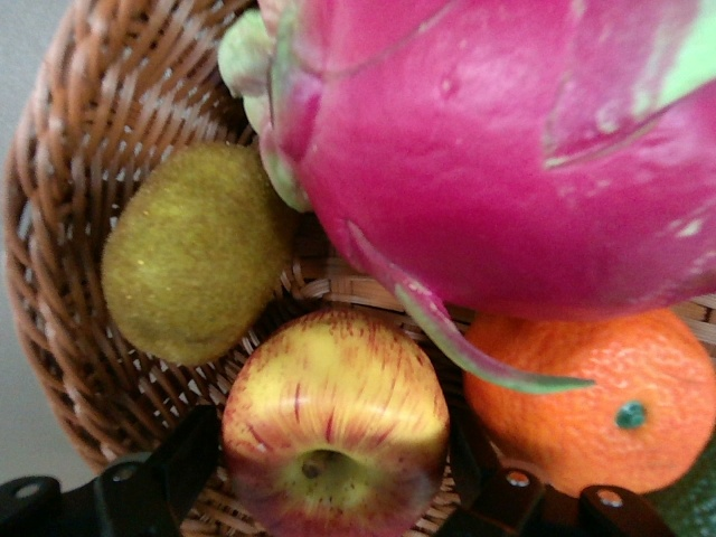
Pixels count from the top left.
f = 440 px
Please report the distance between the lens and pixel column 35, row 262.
11.7 cm.

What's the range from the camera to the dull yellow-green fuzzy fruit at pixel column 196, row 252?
10.7 cm.

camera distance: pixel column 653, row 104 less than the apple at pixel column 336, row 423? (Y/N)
Y.

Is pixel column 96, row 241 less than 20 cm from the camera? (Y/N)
Y.

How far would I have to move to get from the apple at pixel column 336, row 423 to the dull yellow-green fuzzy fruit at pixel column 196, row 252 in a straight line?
5.7 cm.

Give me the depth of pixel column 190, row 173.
11.2 cm.

